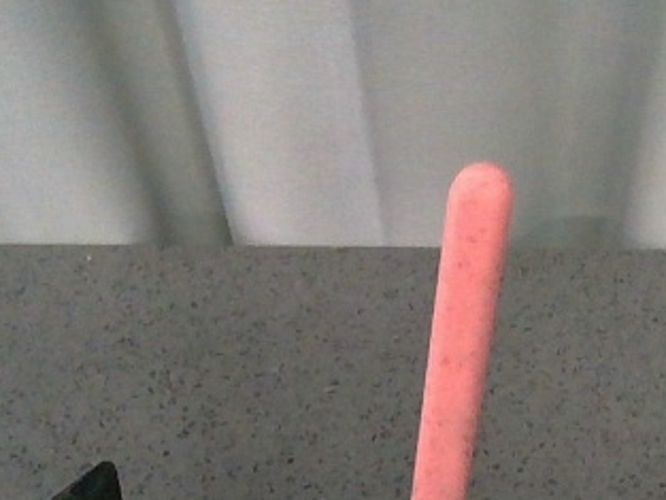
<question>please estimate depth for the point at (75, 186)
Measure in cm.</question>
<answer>Approx. 40.9 centimeters</answer>
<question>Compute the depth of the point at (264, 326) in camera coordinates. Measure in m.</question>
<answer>Approx. 0.375 meters</answer>
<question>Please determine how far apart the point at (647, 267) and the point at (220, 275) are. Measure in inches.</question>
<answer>Approx. 7.8 inches</answer>
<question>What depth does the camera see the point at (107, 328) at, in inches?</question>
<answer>Approx. 15.1 inches</answer>
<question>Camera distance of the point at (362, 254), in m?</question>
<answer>Approx. 0.404 meters</answer>
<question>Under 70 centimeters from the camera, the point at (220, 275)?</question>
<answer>Yes</answer>
